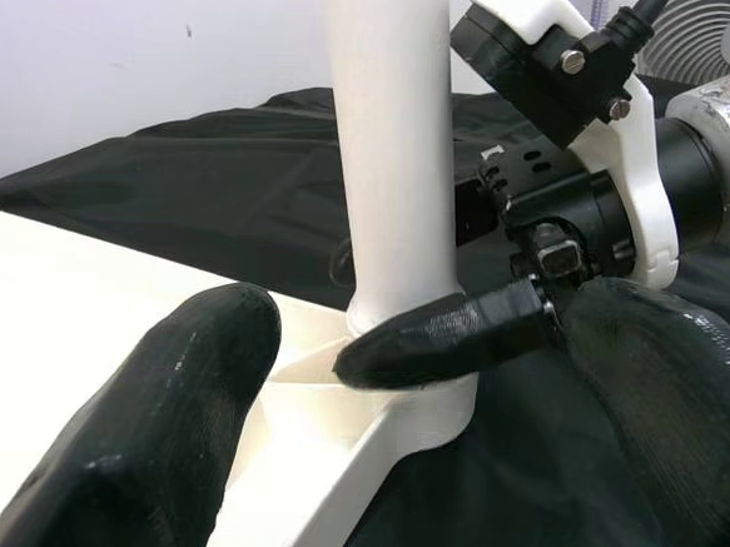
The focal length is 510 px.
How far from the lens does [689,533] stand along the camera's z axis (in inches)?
2.54

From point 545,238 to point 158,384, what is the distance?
0.426 ft

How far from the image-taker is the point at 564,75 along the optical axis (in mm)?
136

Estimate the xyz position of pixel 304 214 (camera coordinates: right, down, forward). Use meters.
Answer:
(-0.043, -0.042, 0.370)

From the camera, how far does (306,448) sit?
20.4cm

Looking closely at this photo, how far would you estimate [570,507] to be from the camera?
178 mm

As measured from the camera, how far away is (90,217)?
407 mm

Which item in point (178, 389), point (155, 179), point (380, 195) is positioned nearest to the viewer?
point (178, 389)

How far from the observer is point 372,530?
0.186m

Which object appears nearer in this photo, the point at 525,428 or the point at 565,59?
the point at 565,59

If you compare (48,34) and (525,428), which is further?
(48,34)

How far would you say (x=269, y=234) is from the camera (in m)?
0.352

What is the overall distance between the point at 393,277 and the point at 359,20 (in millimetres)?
86

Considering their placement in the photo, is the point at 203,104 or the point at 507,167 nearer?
the point at 507,167

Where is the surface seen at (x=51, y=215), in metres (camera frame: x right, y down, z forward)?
(-0.254, -0.047, 0.417)

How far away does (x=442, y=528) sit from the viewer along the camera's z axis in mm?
179

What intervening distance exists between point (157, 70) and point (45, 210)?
21.2cm

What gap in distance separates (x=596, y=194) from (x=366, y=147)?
0.253 feet

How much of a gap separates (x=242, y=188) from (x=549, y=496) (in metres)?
0.318

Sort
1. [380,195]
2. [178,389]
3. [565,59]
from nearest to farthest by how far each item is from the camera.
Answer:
[178,389], [565,59], [380,195]

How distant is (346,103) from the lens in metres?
0.170

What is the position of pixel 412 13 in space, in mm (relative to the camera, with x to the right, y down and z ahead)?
(14, -77, 149)
